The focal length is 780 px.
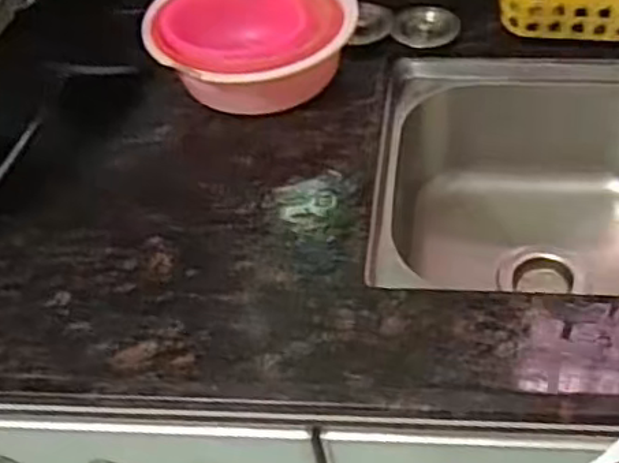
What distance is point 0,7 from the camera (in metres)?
0.818

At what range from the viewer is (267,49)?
90.2 cm

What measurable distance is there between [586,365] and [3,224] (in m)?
0.564

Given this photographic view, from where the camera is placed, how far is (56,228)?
80.4cm

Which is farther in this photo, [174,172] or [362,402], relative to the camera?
[174,172]

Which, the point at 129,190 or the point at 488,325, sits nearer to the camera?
the point at 488,325

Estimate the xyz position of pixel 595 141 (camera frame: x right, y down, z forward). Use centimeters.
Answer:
(37.6, -11.9, 100.4)

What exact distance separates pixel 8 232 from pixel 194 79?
0.248m

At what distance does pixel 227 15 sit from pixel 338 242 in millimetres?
317

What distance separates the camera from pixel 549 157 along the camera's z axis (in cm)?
100.6

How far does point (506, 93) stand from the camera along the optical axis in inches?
38.35

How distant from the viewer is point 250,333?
27.16 inches

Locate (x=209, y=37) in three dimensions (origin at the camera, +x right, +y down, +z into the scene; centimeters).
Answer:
(-10.5, -20.9, 89.7)

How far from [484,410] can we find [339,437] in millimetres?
152

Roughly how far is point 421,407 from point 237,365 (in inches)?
6.30

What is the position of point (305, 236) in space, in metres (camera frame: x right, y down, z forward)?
(-0.002, 0.006, 0.763)

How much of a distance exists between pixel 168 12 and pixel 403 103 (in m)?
0.287

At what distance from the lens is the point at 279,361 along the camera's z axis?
0.652m

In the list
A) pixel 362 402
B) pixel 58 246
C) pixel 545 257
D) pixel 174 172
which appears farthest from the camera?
pixel 545 257

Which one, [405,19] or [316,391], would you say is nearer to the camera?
[316,391]

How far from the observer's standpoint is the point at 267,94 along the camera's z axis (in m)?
0.898

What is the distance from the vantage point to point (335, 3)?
93.2 centimetres

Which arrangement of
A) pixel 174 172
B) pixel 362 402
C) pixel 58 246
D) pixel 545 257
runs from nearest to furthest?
pixel 362 402 → pixel 58 246 → pixel 174 172 → pixel 545 257
